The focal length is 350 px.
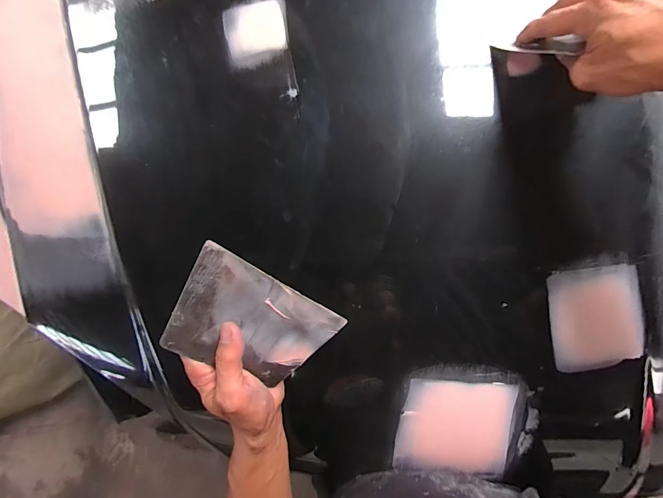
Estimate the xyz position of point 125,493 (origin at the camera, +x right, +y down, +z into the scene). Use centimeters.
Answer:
(-75.4, 89.6, 127.3)

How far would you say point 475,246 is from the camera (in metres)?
0.348

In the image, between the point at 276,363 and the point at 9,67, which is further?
the point at 9,67

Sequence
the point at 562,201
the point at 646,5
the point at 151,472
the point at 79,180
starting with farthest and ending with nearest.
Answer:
1. the point at 151,472
2. the point at 79,180
3. the point at 562,201
4. the point at 646,5

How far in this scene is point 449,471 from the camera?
0.384 metres

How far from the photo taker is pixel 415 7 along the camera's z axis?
14.10 inches

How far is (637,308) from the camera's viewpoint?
0.342 metres

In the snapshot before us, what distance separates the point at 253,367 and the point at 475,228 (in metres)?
0.250

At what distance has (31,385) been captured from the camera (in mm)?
1089

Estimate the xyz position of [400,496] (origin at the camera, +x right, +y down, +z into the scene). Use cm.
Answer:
(6.1, 21.8, 30.7)

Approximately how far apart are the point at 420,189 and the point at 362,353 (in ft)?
0.578

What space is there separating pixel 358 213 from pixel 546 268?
0.632 feet

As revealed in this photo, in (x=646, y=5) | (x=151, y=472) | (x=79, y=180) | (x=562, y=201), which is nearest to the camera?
(x=646, y=5)

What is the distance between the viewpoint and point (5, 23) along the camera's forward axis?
40.1cm

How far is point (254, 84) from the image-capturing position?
1.177 feet

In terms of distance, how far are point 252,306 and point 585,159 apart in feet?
1.147

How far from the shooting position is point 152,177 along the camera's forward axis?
14.43 inches

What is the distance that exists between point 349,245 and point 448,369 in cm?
16.0

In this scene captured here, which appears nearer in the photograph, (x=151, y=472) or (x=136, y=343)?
(x=136, y=343)

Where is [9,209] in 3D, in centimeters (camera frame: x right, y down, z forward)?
(-36.8, -4.5, 39.7)

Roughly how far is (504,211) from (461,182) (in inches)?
2.02

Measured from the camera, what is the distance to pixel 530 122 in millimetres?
353

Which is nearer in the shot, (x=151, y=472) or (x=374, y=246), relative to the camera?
(x=374, y=246)
